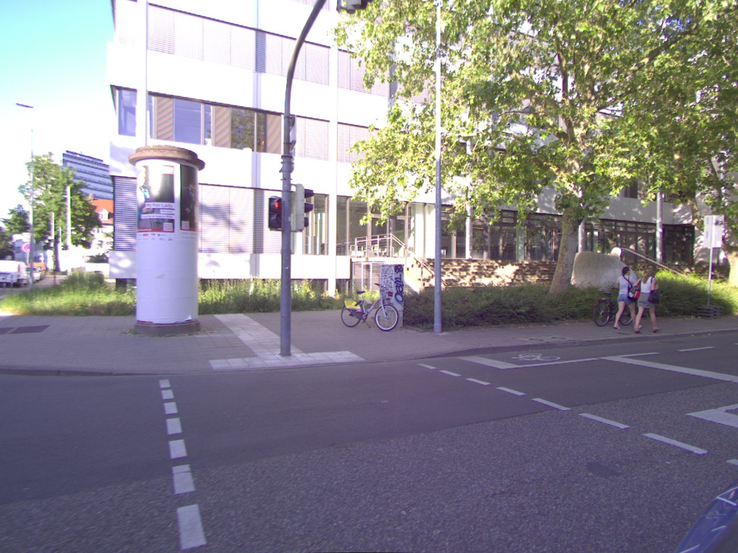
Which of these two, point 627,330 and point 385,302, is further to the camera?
point 627,330

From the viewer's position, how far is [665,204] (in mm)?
30027

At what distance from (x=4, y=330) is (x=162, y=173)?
525 centimetres

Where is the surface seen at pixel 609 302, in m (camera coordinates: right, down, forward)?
(6.87, 0.70, 13.19)

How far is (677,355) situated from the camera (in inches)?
356

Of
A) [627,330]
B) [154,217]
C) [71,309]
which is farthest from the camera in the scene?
[71,309]

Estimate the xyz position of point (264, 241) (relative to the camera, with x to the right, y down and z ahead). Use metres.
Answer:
(-5.15, -1.64, 22.39)

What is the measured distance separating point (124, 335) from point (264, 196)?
43.3 ft

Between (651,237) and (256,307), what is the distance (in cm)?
3347

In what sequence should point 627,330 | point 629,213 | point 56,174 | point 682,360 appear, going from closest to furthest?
point 682,360
point 627,330
point 629,213
point 56,174

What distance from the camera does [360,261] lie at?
24.6 metres

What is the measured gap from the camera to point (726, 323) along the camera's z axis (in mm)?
14264

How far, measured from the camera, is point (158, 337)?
9.84 metres

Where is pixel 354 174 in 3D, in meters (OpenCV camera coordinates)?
(-0.47, -3.03, 14.10)

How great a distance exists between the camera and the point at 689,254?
38204 mm

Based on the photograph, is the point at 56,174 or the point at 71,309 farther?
the point at 56,174

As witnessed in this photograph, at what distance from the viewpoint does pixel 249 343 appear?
9.48m

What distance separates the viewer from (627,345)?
1053 cm

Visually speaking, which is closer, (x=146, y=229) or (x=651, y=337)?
(x=146, y=229)

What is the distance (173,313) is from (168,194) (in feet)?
8.42

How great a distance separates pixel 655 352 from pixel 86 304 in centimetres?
1570

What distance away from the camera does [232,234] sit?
71.2 feet

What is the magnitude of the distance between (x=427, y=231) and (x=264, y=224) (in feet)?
33.0
